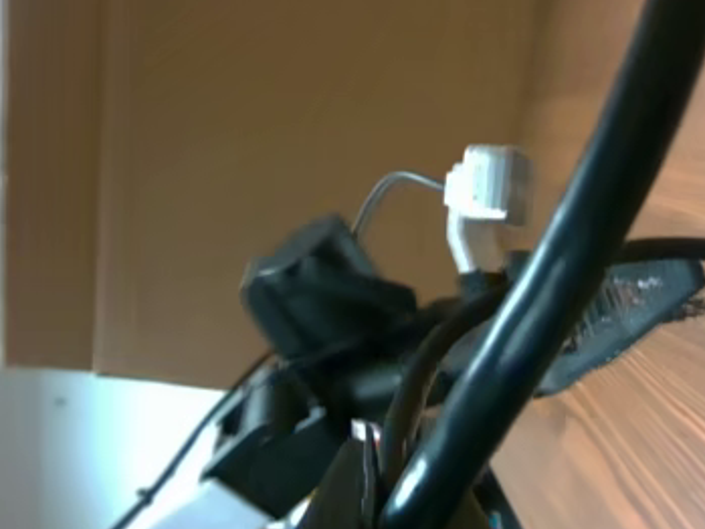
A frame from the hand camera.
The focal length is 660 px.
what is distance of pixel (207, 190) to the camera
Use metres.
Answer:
0.953 metres
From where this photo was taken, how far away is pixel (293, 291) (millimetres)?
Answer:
344 millimetres
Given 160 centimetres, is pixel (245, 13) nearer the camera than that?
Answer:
Yep
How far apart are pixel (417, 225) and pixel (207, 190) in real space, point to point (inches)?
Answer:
12.2 inches
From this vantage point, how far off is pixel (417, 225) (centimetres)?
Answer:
97.7 centimetres
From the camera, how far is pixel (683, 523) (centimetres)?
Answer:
47.5 centimetres
